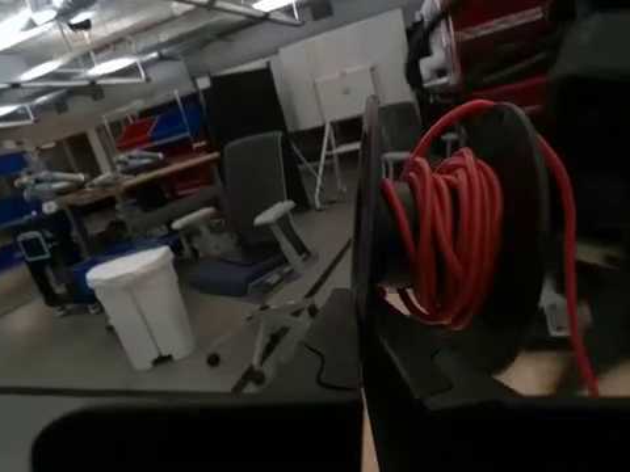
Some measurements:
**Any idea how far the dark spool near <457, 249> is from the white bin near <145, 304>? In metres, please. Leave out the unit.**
2.412

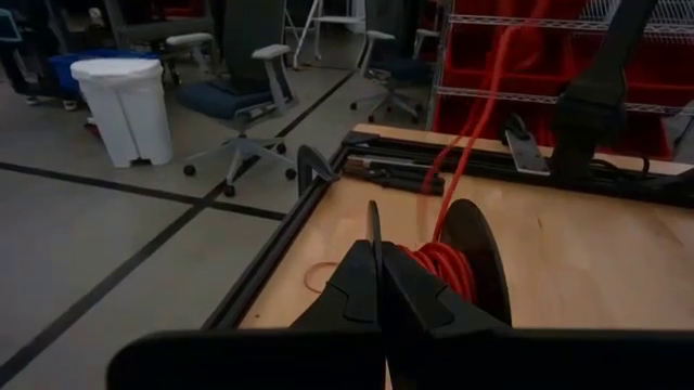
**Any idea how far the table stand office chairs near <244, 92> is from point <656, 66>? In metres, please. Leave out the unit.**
2.063

